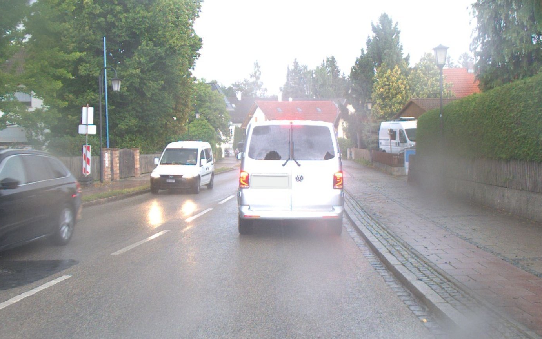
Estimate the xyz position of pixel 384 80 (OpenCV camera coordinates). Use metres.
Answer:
(8.26, -6.17, 45.81)

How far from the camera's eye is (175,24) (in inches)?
1495

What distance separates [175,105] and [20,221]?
32119 millimetres

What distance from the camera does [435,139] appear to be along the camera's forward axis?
20.4 metres

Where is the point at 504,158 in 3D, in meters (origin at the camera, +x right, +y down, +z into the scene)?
(4.91, -0.22, 13.38)

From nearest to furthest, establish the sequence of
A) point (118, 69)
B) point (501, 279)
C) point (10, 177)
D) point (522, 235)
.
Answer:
point (501, 279) → point (10, 177) → point (522, 235) → point (118, 69)

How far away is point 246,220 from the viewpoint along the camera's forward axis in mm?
10466

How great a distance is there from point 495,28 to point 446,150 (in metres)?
3.90

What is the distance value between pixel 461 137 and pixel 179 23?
25005mm

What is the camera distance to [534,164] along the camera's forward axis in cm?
1199

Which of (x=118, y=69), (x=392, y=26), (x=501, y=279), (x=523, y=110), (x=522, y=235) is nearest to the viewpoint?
(x=501, y=279)

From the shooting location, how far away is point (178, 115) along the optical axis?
39.0m

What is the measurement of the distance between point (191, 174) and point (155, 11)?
47.4 ft

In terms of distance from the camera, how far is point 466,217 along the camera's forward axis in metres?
12.5

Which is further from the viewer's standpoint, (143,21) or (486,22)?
(143,21)

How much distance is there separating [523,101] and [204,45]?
33.6 m

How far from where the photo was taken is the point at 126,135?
32706mm

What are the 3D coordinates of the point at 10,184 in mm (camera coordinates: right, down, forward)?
(-3387, 194, 8196)

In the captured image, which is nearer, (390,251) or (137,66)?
(390,251)

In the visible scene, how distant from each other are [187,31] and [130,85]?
9210 millimetres

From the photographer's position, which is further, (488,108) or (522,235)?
(488,108)

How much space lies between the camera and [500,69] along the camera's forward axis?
19.2 metres

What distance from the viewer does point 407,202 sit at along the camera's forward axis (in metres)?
16.5
